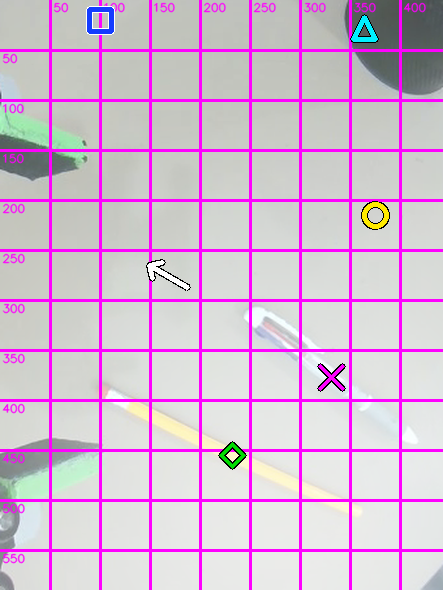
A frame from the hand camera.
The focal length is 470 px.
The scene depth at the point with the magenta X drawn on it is 26.1 centimeters.
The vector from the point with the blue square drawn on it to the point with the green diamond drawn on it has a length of 25.5 centimeters.
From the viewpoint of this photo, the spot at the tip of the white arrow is 24.5 centimeters away.
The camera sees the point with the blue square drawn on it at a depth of 22.2 centimeters.
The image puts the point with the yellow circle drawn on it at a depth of 26.0 centimeters.
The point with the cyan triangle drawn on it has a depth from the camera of 22.5 centimeters.
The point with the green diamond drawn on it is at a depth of 26.2 centimeters.
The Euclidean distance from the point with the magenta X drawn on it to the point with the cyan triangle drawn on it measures 19.7 centimeters.
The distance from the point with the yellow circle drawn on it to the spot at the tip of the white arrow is 13.0 centimeters.
